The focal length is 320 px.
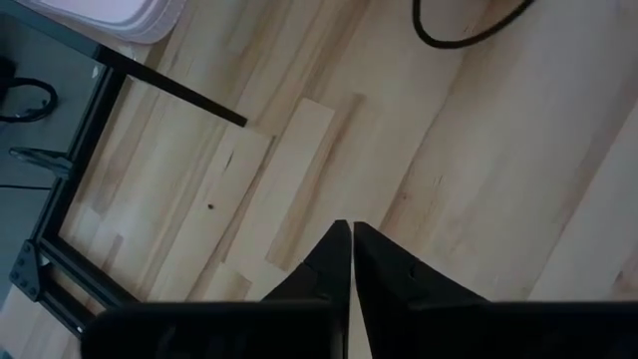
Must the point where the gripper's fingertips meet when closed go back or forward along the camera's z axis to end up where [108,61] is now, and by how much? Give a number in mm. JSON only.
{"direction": "forward", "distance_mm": 96}

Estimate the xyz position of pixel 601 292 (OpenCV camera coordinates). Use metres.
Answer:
(0.228, 0.089, 0.260)

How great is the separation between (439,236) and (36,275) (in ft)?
1.65

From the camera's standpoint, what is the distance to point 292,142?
35.0cm

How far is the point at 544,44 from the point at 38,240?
0.63 m

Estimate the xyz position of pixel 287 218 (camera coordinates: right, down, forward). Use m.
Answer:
(-0.036, 0.038, 0.345)

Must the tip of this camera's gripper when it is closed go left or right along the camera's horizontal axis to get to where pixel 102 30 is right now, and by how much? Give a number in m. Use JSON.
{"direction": "left", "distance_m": 0.158}

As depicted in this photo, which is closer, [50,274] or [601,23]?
[601,23]

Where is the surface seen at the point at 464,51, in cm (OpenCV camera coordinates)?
(13.6, -12.5, 30.5)

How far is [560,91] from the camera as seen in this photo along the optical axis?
279mm

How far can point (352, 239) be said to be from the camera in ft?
0.30

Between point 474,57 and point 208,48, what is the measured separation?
299 mm

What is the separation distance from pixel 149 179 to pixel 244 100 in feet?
0.53

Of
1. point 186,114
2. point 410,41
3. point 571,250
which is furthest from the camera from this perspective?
point 186,114

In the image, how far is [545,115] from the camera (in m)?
0.28

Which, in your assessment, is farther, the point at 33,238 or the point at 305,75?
the point at 33,238

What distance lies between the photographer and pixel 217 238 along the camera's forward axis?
369mm

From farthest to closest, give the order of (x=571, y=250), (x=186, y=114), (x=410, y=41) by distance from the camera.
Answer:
(x=186, y=114) → (x=410, y=41) → (x=571, y=250)

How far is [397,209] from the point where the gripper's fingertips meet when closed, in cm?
21.3

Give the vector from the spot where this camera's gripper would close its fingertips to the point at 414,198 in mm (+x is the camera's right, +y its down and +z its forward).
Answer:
(79, -4, 199)

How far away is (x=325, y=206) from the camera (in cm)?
33.4

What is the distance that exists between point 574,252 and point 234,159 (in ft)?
1.11

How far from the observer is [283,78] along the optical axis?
1.178 feet

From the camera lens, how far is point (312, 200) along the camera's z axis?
33.8 cm

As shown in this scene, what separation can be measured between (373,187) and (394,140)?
5.1cm

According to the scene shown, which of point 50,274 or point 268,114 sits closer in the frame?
point 268,114

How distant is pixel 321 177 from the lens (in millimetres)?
337
